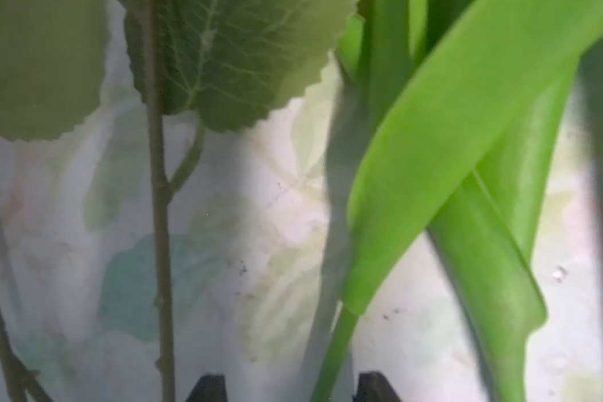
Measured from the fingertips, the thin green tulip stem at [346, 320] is 20 mm away.
